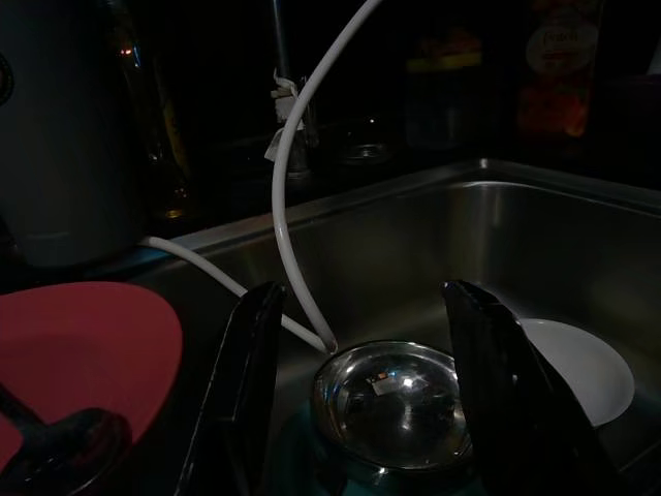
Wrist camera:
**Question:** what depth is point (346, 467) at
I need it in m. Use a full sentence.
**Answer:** The range from the camera to point (346, 467) is 0.343 m.

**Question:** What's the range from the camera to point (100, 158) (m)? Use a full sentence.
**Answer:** Point (100, 158) lies at roughly 0.340 m from the camera.

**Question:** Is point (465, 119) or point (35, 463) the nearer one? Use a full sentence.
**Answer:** Of point (35, 463) and point (465, 119), the one nearer the lens is point (35, 463).

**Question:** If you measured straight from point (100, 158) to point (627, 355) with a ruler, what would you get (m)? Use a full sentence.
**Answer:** As the crow flies, point (100, 158) to point (627, 355) is 0.531 m.

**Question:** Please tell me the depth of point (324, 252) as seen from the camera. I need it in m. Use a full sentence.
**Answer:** The range from the camera to point (324, 252) is 0.466 m.

